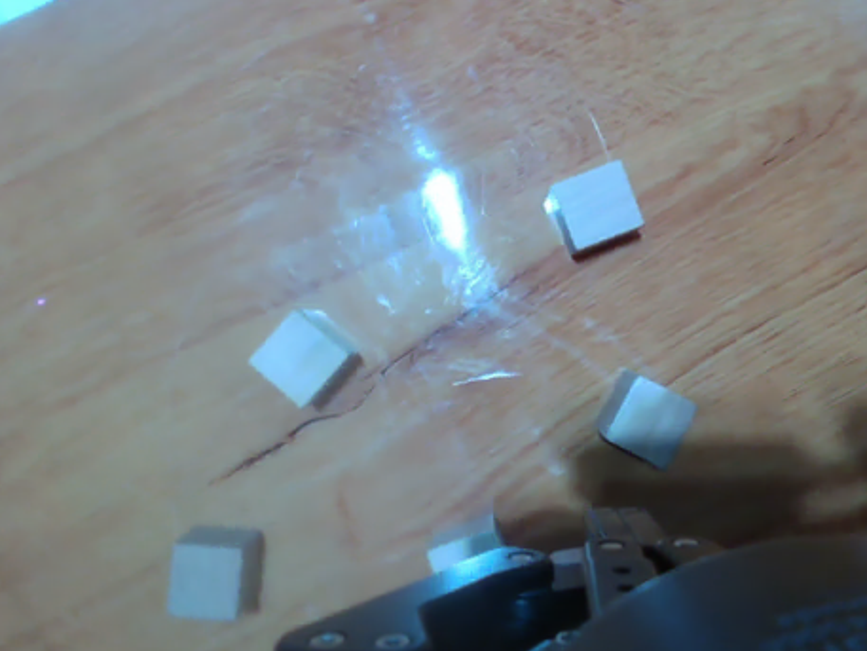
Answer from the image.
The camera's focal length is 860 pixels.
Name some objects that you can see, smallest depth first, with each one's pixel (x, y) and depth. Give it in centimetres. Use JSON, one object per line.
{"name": "white wooden cube", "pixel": [598, 205], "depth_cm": 35.1}
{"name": "white wooden cube", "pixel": [215, 572], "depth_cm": 35.4}
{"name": "white wooden cube", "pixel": [308, 355], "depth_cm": 35.4}
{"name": "white wooden cube", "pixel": [644, 418], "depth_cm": 35.4}
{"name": "white wooden cube", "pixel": [480, 536], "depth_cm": 36.1}

